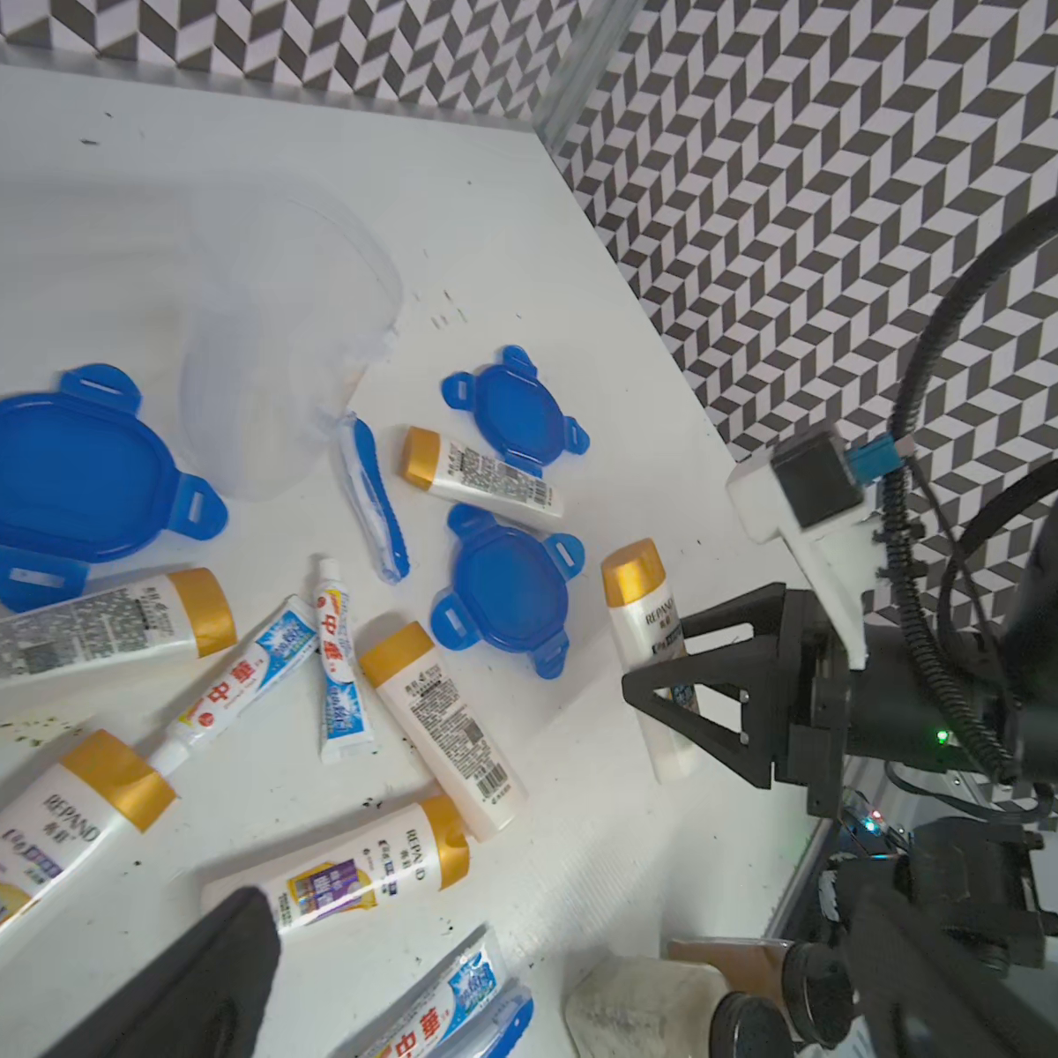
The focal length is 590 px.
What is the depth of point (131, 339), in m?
0.335
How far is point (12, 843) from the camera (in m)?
0.219
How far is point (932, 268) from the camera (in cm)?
53.8
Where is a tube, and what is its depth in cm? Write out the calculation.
Location: (405, 674)
Endpoints: (385, 640), (509, 822)
Span in the image = √((509 − 385)² + (822 − 640)²) = 220 px
Real span ≈ 11.9 cm
Depth = focal length × real span ÷ span in the image = 590 × 11.9 ÷ 220 = 31.9 cm
